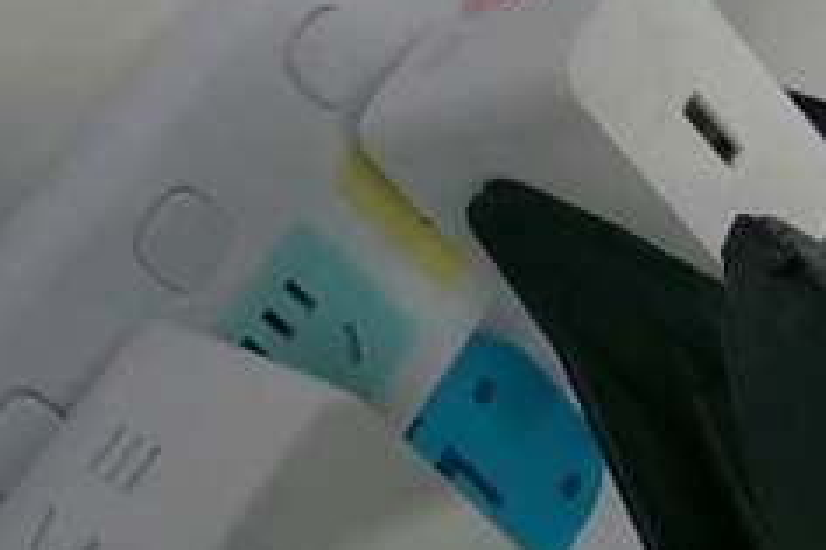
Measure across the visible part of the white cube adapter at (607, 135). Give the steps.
Real size ≈ 6.3 cm
Edges: (414, 200), (773, 80)
Apparent size = sqrt((773 - 414)^2 + (200 - 80)^2) = 379 px
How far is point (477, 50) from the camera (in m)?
0.221
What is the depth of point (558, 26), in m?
0.202
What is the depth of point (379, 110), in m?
0.239
